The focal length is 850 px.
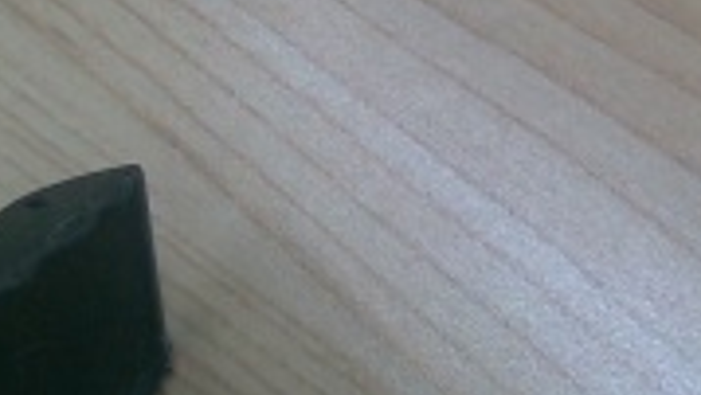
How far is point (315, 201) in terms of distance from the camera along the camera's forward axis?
0.108m

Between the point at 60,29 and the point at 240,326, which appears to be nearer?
the point at 240,326

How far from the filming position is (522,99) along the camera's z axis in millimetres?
109

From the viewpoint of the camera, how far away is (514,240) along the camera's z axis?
0.101m

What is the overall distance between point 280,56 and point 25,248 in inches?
2.06

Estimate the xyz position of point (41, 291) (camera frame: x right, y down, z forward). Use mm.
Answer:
(-23, 7, 71)

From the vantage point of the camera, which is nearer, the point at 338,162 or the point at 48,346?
the point at 48,346

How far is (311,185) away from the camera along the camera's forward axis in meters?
0.109

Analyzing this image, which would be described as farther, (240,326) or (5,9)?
(5,9)

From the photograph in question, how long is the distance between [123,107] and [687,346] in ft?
0.254

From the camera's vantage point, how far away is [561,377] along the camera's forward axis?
9.4 cm

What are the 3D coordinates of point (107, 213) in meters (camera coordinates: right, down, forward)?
(-0.021, 0.001, 0.080)

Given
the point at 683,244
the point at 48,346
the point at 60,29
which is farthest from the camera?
the point at 60,29

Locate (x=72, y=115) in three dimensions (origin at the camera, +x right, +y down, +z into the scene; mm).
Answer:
(-36, -11, 118)

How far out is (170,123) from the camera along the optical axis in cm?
11.5

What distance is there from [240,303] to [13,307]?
0.038 meters

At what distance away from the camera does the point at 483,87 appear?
110 millimetres

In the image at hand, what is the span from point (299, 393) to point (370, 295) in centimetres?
1.3

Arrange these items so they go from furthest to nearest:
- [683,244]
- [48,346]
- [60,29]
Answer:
[60,29] → [683,244] → [48,346]

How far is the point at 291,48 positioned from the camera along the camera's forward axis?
0.384 feet

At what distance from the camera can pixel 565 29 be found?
112 millimetres

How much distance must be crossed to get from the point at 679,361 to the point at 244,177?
5.7cm

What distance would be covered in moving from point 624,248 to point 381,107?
0.118ft
